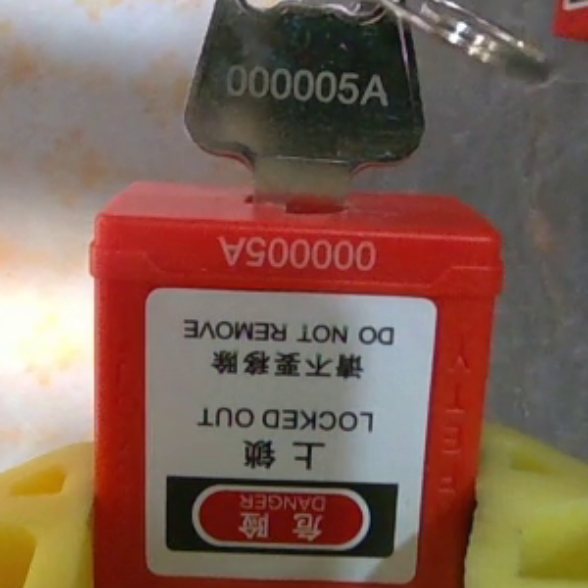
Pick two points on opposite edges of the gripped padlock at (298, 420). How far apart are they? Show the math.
Physical span ≈ 3.7 cm
Opposite edges: (96, 412), (483, 428)
Span in the image = √((483 − 96)² + (428 − 412)²) = 387 px
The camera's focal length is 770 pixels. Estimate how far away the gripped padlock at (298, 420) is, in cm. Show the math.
Depth = focal length × physical span / span in the image = 770 × 3.7 / 387 = 7.4 cm
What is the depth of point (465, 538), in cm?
7.3
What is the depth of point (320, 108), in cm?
7.8
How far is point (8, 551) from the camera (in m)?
0.070
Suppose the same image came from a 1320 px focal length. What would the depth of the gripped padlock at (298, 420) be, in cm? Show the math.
Depth = focal length × physical span / span in the image = 1320 × 3.7 / 387 = 12.6 cm
